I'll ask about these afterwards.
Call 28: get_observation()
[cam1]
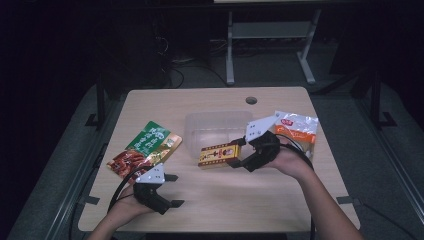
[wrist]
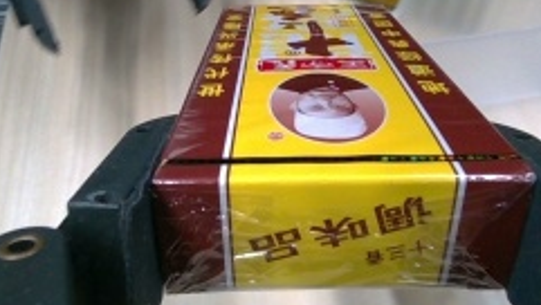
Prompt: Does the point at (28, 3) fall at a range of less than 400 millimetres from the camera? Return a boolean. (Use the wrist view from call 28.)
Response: True

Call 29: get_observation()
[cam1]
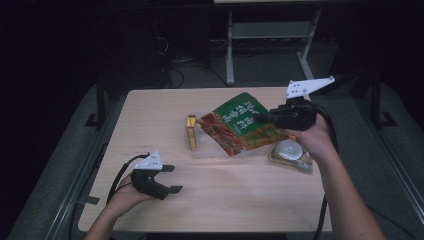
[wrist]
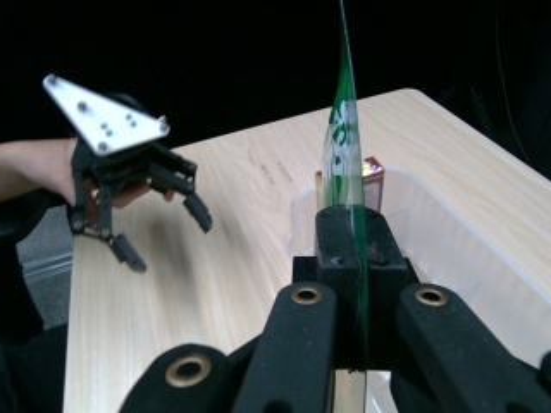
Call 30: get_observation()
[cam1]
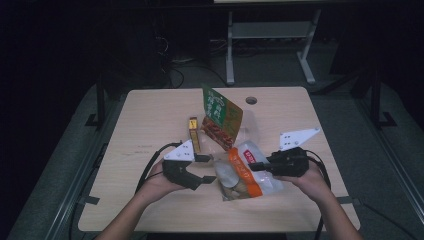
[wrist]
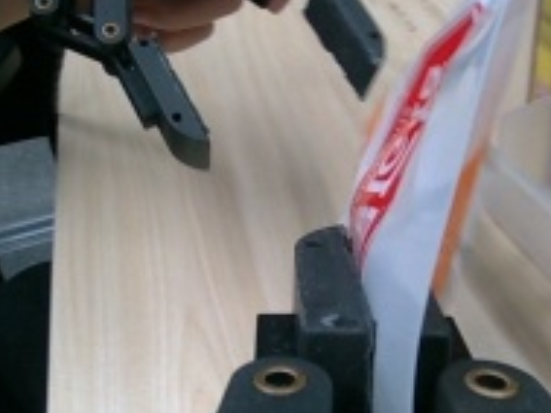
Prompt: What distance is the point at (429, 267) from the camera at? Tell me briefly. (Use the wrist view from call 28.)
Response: About 79 millimetres from the camera.

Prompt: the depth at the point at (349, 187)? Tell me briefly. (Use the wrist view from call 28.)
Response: About 72 millimetres.

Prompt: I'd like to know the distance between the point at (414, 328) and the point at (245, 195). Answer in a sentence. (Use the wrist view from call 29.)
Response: I'd say 466 millimetres.

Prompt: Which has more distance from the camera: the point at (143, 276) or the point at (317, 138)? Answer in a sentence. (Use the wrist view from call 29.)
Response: That would be the point at (317, 138).

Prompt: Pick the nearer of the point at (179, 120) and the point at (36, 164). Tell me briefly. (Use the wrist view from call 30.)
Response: Going with the point at (179, 120).

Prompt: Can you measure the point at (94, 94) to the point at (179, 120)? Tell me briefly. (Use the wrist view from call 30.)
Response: approx 309 millimetres

